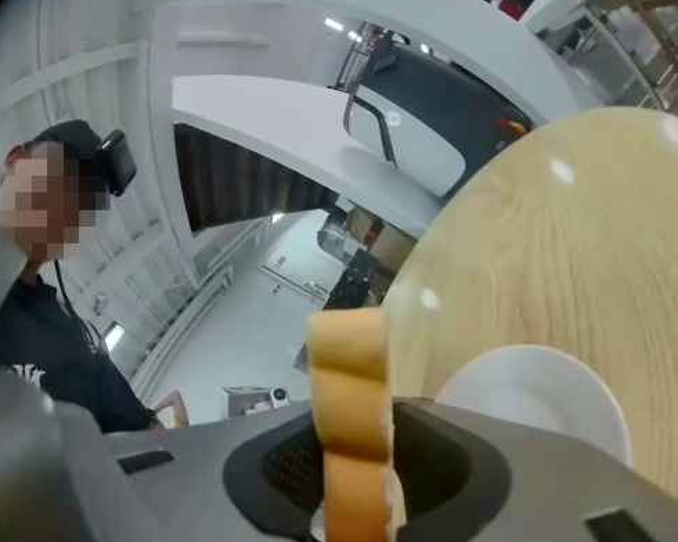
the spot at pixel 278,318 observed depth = 3408 millimeters
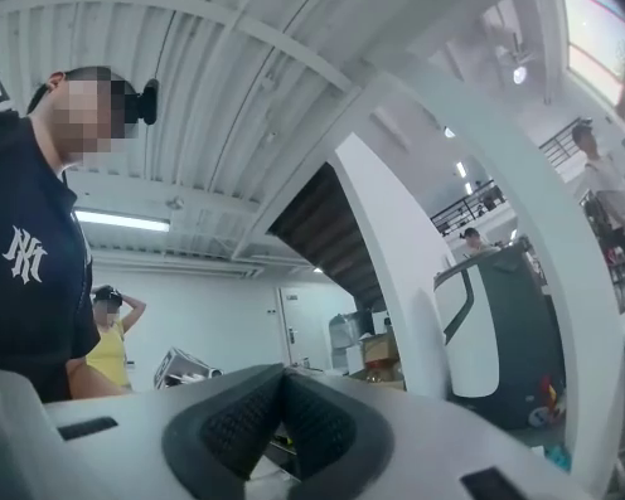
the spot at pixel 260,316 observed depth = 3313 millimeters
